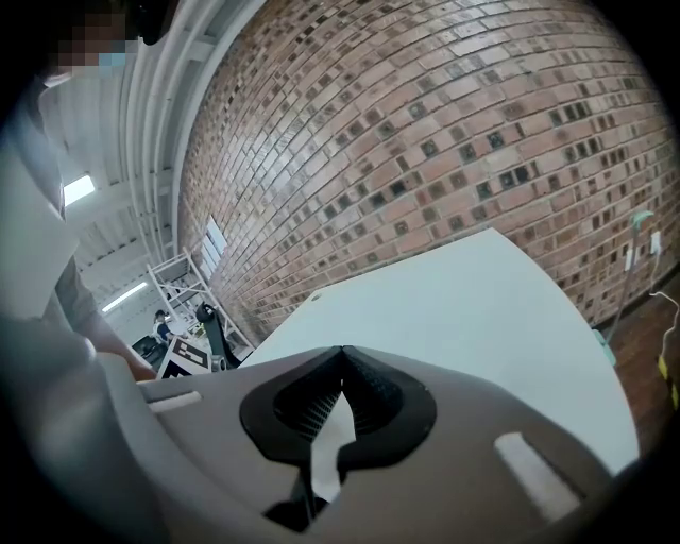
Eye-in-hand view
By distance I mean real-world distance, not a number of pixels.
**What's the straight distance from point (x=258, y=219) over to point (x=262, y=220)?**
1.4 inches.

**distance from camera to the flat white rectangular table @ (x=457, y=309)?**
9.1 inches.

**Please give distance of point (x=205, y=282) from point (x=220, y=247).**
48.2 inches.

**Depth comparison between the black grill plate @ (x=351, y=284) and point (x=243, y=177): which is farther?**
This photo doesn't show any black grill plate.

